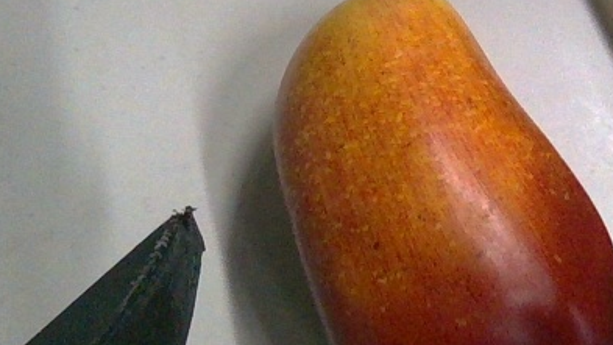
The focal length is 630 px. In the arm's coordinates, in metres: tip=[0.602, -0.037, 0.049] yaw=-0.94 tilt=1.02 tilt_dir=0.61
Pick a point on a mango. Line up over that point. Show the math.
Mango: at (457, 255)
Spot straight below the gripper: (452, 240)
Offset right in the image ≈ 0.001 m
Offset up in the image ≈ -0.002 m
Image right, in the arm's axes = (cos(yaw), sin(yaw)) = (cos(-0.94), sin(-0.94)) = (0.590, -0.808)
Image up, in the arm's axes = (-sin(yaw), cos(yaw)) = (0.808, 0.590)
Move = offset right × image right + offset up × image up = 0.001 × (0.590, -0.808) + (-0.002) × (0.808, 0.590) = (-0.001, -0.002) m
Target = tip + move = (0.602, -0.037) + (-0.001, -0.002) = (0.601, -0.039) m
Distance to move = √((-0.001)² + (-0.002)²) = 0.002 m
Lined up already (within 0.02 m)? 0.002 < 0.02, so yes
